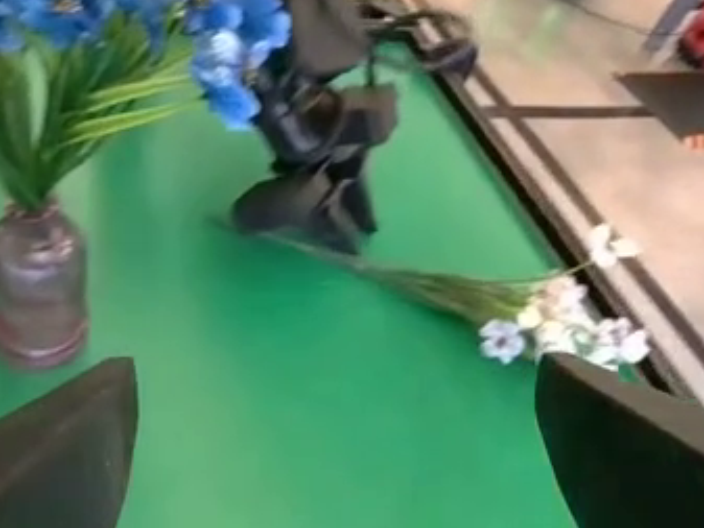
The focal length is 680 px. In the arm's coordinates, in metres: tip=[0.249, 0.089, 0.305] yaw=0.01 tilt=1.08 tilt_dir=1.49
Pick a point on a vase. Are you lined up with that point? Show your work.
Vase: at (34, 284)
Spot straight below the gripper: below the picture
Offset right in the picture ≈ -0.116 m
Offset up in the picture ≈ 0.193 m
Picture right, in the arm's axes = (cos(yaw), sin(yaw)) = (cos(0.01), sin(0.01)) = (1.000, 0.010)
Picture up, in the arm's axes = (-sin(yaw), cos(yaw)) = (-0.010, 1.000)
Move = offset right * picture right + offset up * picture up = -0.116 * (1.000, 0.010) + 0.193 * (-0.010, 1.000) = (-0.118, 0.192) m
Target = tip + move = (0.249, 0.089) + (-0.118, 0.192) = (0.131, 0.281) m
Length of the move = sqrt((-0.118)^2 + 0.192^2) = 0.225 m
Lined up (within 0.02 m)? 0.225 >= 0.02, so no
